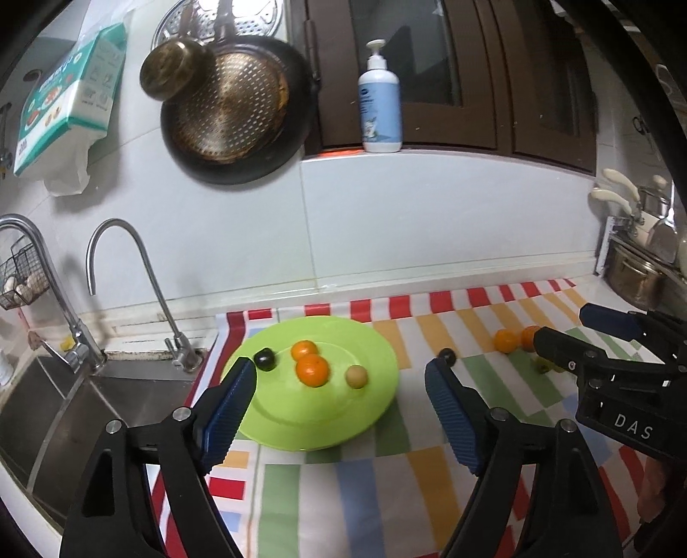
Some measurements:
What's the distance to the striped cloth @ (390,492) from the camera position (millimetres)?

It's about 181 millimetres away.

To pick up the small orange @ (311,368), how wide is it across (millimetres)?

I'd estimate 38 millimetres.

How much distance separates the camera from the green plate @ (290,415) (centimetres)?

Estimated at 26.5 centimetres.

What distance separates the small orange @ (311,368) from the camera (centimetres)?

It's 28.6 centimetres away.

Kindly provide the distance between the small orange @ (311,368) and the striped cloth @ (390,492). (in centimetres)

About 15.9 centimetres.

